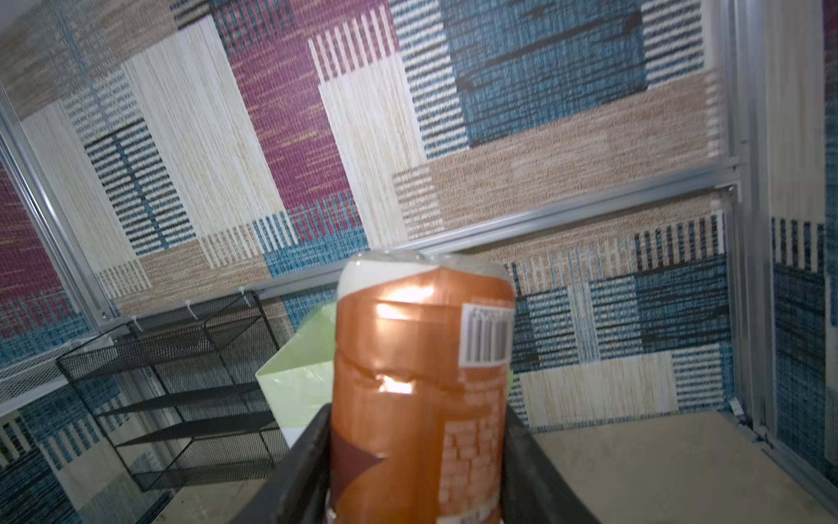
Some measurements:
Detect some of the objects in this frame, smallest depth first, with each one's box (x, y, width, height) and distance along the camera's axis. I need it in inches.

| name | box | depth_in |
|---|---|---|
| light green box | [256, 302, 81, 126] | 13.5 |
| black mesh shelf rack | [57, 292, 230, 199] | 21.8 |

